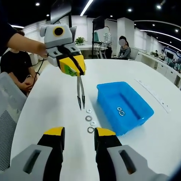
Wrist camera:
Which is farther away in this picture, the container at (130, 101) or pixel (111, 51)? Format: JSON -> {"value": "pixel (111, 51)"}
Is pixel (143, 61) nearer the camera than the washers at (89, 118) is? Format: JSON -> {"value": false}
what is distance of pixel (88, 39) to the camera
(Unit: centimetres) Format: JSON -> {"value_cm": 372.2}
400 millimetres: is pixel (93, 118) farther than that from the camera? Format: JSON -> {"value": false}
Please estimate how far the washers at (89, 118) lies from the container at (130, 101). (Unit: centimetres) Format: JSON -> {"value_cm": 15.8}
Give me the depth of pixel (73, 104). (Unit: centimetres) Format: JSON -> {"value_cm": 25.2}
